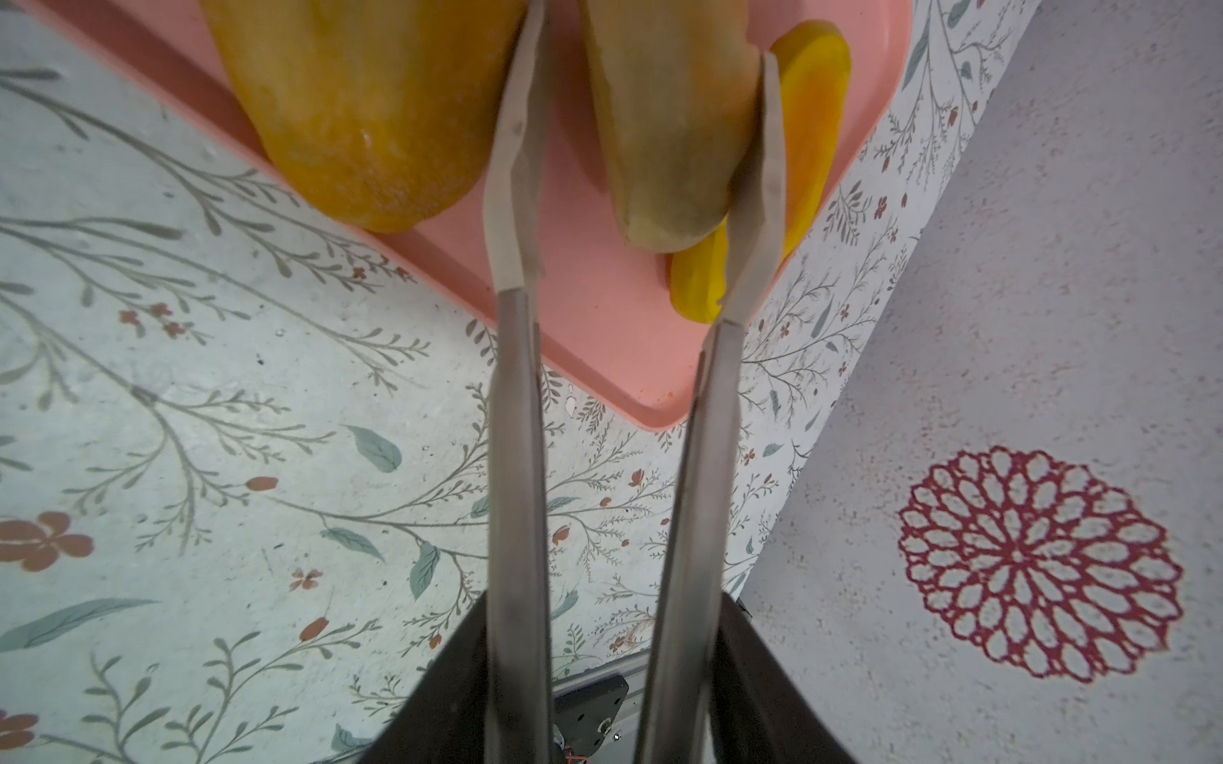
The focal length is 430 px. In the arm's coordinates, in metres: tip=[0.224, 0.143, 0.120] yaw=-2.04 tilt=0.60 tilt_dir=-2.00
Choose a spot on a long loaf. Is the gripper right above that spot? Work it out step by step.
Long loaf: at (669, 121)
Where the gripper would land: (450, 401)
Gap right in the picture ≈ 0.047 m
Gap up in the picture ≈ 0.093 m
Picture right, in the arm's axes = (cos(yaw), sin(yaw)) = (cos(-2.04), sin(-2.04)) = (-0.452, -0.892)
Picture up, in the arm's axes = (-sin(yaw), cos(yaw)) = (0.892, -0.452)
Move = gap right × picture right + gap up × picture up = 0.047 × (-0.452, -0.892) + 0.093 × (0.892, -0.452) = (0.062, -0.084) m
New position = tip + move = (0.224, 0.143) + (0.062, -0.084) = (0.286, 0.059) m
Distance to move = √(0.062² + (-0.084)²) = 0.104 m
Lined up (within 0.02 m)? 0.104 ≥ 0.02, so no
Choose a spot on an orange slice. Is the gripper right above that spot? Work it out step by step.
Orange slice: at (815, 99)
Where the gripper would land: (450, 401)
Gap right in the picture ≈ 0.155 m
Gap up in the picture ≈ 0.107 m
Picture right, in the arm's axes = (cos(yaw), sin(yaw)) = (cos(-2.04), sin(-2.04)) = (-0.452, -0.892)
Picture up, in the arm's axes = (-sin(yaw), cos(yaw)) = (0.892, -0.452)
Move = gap right × picture right + gap up × picture up = 0.155 × (-0.452, -0.892) + 0.107 × (0.892, -0.452) = (0.025, -0.187) m
New position = tip + move = (0.224, 0.143) + (0.025, -0.187) = (0.249, -0.044) m
Distance to move = √(0.025² + (-0.187)²) = 0.189 m
Lined up (within 0.02 m)? 0.189 ≥ 0.02, so no
